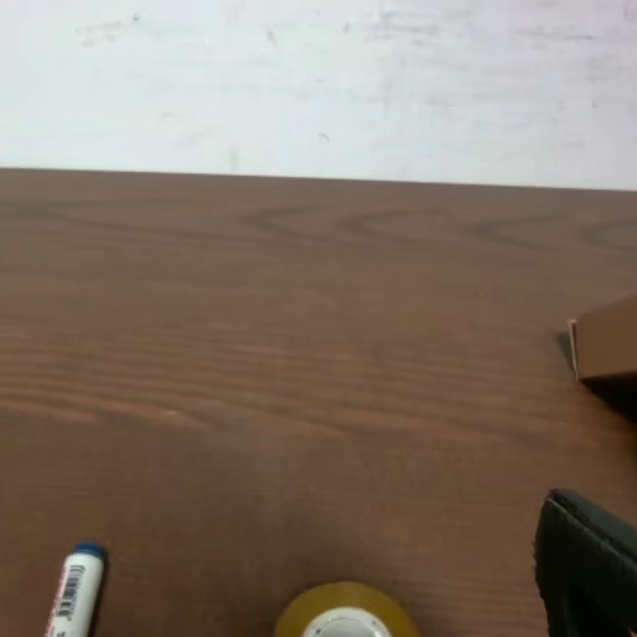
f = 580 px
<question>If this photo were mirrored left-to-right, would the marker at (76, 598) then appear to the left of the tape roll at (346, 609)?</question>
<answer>no</answer>
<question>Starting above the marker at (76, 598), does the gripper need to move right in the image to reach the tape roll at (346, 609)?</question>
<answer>yes</answer>
